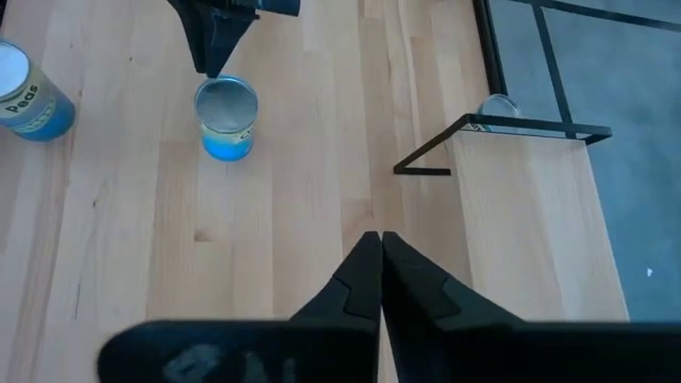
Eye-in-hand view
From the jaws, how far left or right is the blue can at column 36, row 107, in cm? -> Estimate: 32.9 centimetres to the left.
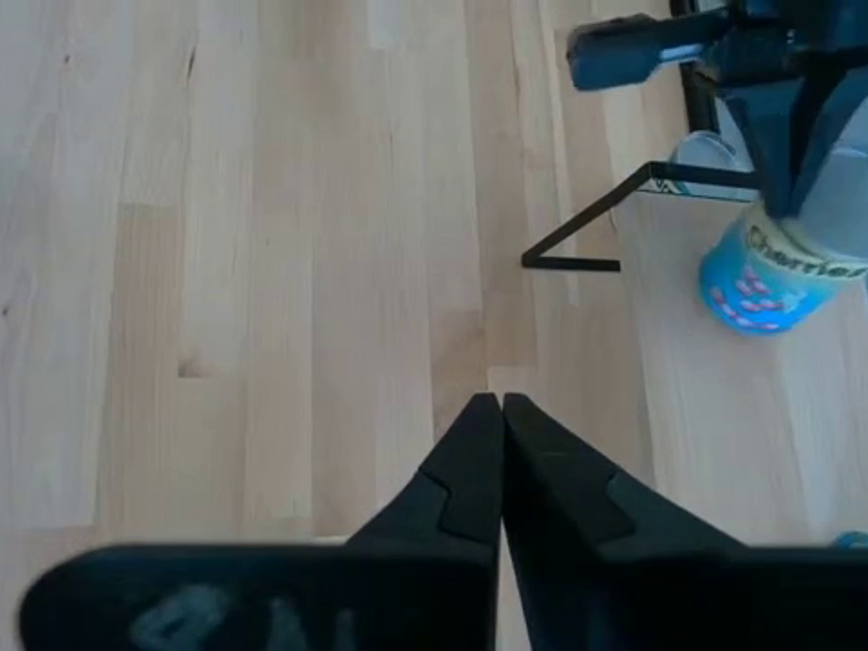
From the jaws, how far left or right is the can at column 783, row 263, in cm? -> Estimate: 17.2 centimetres to the right.
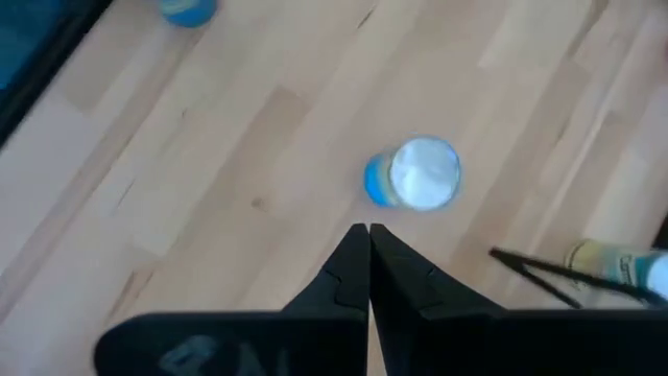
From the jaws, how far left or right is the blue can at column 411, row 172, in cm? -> Estimate: 5.5 centimetres to the right.
